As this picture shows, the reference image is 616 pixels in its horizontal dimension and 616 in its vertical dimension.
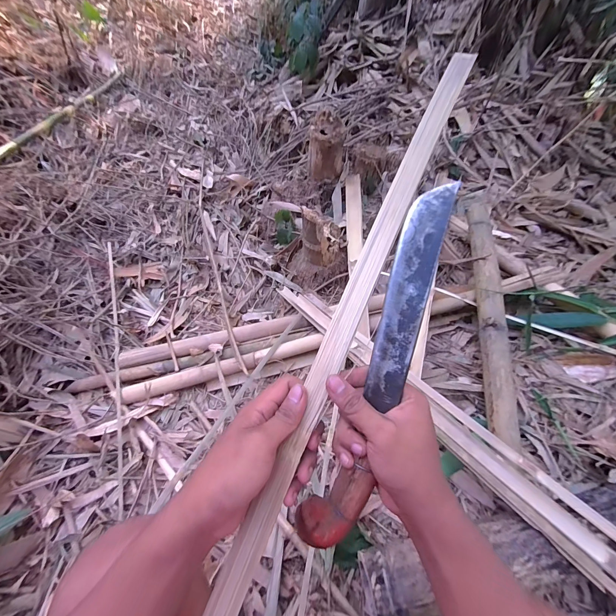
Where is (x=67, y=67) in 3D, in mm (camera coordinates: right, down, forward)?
(-1465, -1467, 1801)

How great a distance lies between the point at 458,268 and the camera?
98.2cm

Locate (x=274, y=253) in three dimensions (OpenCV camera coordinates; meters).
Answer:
(-0.128, -0.209, 1.132)

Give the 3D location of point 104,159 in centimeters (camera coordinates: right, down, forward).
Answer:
(-98.6, -72.0, 143.2)

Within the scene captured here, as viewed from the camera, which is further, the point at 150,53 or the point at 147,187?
the point at 150,53

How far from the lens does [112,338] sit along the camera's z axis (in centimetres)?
91.3

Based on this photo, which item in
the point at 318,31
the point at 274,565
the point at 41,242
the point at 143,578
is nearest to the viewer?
the point at 143,578

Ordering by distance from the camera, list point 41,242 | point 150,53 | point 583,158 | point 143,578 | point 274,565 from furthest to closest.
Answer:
point 150,53, point 583,158, point 41,242, point 274,565, point 143,578

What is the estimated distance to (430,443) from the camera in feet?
0.783

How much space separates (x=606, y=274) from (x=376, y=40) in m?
1.390

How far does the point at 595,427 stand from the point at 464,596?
0.733 meters

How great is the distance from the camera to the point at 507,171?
111.3 centimetres

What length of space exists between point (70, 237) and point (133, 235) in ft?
0.699

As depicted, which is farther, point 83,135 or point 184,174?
point 83,135

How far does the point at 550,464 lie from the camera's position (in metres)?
0.670

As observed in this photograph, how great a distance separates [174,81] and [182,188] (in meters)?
1.331

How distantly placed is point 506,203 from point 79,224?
62.10 inches

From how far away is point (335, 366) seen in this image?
0.271 m

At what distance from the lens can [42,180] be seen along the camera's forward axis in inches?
47.39

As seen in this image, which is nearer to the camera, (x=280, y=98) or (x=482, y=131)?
(x=482, y=131)

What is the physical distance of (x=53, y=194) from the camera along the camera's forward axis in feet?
3.902

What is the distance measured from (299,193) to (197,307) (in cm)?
57.3

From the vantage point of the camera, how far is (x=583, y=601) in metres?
0.525
